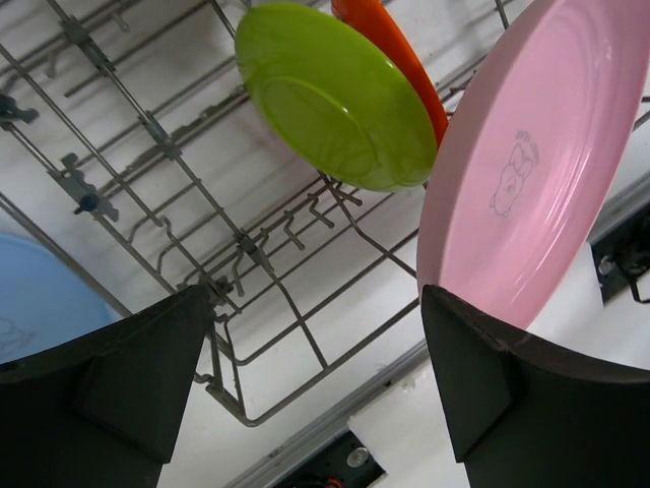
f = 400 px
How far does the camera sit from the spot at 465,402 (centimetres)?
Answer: 10.3 centimetres
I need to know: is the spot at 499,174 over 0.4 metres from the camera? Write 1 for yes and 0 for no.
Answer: 0
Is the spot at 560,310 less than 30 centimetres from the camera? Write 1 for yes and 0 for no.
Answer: 0
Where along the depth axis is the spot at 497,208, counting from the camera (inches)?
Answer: 8.1 inches
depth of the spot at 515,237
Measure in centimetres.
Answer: 24.0 centimetres
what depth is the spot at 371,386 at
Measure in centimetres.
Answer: 49.7 centimetres
